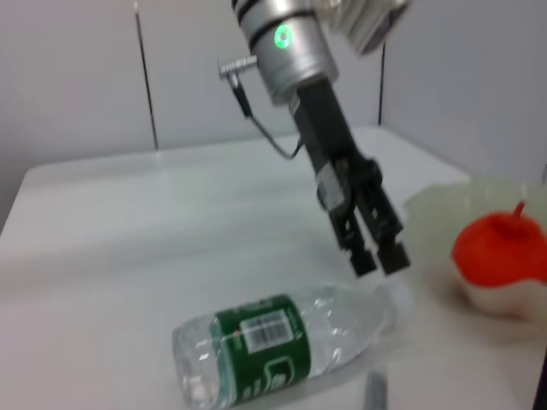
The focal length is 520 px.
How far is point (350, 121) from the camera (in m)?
0.950
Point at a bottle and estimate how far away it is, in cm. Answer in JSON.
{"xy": [249, 350], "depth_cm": 32.6}
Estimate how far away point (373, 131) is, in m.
0.932
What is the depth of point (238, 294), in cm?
47.8
